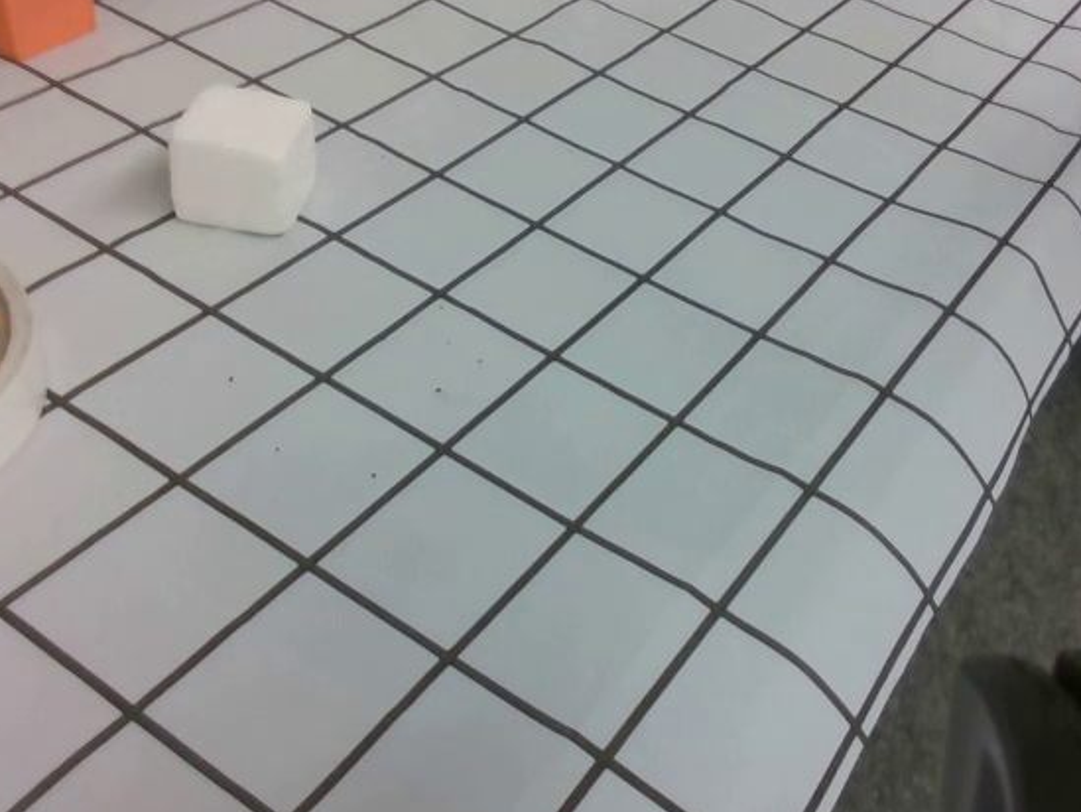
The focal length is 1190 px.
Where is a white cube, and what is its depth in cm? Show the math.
Position in the image: (243, 142)
Edge pixels: (170, 147), (314, 170)
Size in the image = sqrt((314 - 170)^2 + (170 - 147)^2) = 146 px
Real size: about 4.4 cm
Depth = focal length * real size / size in the image = 1190 * 4.4 / 146 = 35.9 cm
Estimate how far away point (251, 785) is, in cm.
23.2
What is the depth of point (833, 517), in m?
0.306
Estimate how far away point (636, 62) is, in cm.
48.4
